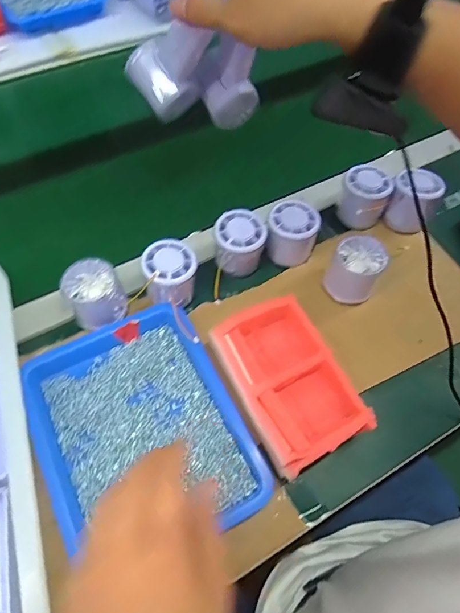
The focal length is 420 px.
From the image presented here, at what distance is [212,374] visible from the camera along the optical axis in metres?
0.415

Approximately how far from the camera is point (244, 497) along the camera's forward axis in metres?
0.374

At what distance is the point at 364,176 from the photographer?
0.489 meters

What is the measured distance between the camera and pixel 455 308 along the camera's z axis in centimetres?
48.8

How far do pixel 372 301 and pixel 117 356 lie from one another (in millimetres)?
278

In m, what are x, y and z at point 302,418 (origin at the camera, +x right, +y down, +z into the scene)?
(0.069, 0.107, 0.406)

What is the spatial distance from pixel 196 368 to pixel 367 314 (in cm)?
20.1

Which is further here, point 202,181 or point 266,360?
point 202,181

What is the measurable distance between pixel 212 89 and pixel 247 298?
0.217m

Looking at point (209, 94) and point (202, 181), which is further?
point (202, 181)

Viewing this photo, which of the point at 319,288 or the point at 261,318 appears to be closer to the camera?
the point at 261,318

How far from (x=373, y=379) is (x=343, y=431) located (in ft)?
0.447

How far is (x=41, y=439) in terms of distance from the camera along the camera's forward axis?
373 mm

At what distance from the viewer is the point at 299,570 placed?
0.505m

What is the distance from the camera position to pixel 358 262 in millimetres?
439

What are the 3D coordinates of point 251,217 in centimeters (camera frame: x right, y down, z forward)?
(2.4, -9.8, 46.3)

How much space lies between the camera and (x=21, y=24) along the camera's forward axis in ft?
2.172

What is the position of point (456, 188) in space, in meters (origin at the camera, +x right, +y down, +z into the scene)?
(0.318, -0.165, 0.597)

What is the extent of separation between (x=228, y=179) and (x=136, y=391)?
0.266 metres

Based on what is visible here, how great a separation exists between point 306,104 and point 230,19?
101mm

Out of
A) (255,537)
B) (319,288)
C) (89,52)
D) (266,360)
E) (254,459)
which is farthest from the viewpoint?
(89,52)

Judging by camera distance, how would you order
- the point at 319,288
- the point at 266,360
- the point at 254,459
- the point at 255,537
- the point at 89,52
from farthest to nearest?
the point at 89,52, the point at 255,537, the point at 319,288, the point at 266,360, the point at 254,459

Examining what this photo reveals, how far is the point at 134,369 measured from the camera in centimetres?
42.7
